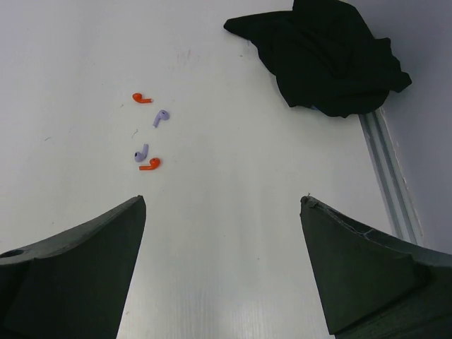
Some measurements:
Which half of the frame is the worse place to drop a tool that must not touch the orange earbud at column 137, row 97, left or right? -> Left.
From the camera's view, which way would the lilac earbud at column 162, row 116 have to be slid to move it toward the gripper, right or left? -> Right.
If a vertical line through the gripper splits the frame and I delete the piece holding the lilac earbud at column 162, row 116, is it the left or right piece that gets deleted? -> Left.
